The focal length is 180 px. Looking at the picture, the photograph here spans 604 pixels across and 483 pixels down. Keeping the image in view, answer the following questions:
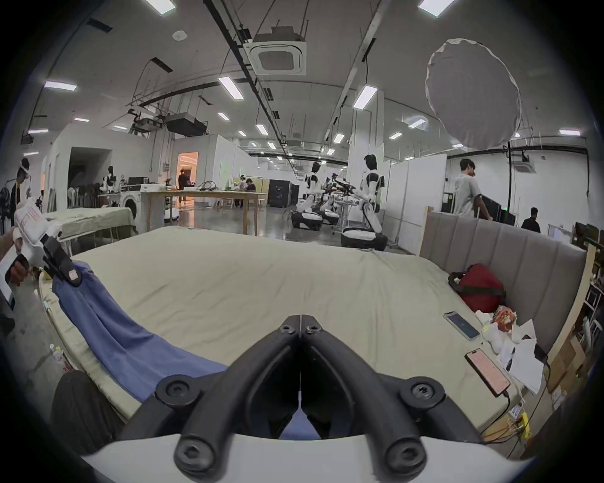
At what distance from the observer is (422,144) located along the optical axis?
6555 millimetres

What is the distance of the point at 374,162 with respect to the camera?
2.392 meters

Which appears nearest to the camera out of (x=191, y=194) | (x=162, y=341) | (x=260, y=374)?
(x=260, y=374)

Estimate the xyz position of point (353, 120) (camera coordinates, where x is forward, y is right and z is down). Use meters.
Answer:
(5.194, 1.815, -4.270)

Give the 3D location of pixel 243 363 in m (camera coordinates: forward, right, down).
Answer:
(0.063, -0.026, 0.053)

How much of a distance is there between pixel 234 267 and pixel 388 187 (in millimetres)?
4028

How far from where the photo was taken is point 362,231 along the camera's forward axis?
2570mm

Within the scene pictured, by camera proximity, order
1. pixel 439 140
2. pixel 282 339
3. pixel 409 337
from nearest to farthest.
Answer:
pixel 282 339
pixel 409 337
pixel 439 140

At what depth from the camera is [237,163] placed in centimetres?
729.5

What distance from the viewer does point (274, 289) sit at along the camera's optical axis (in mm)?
551

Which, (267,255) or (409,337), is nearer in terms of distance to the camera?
(409,337)

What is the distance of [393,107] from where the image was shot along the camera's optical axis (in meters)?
5.070

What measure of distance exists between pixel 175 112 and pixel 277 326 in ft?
29.055

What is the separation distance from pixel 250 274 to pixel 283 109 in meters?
8.488

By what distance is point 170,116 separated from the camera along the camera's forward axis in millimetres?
4184

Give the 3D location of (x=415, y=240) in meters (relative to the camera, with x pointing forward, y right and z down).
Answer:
(2.697, 1.951, -0.014)

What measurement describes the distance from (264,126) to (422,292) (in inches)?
307.58

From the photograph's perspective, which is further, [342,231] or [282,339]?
[342,231]

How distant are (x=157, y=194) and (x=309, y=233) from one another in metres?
2.857

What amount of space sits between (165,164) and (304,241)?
7.134 metres

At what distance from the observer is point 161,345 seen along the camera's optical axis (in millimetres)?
231

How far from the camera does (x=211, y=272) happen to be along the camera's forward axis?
596 millimetres

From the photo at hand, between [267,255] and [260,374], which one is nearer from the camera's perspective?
[260,374]
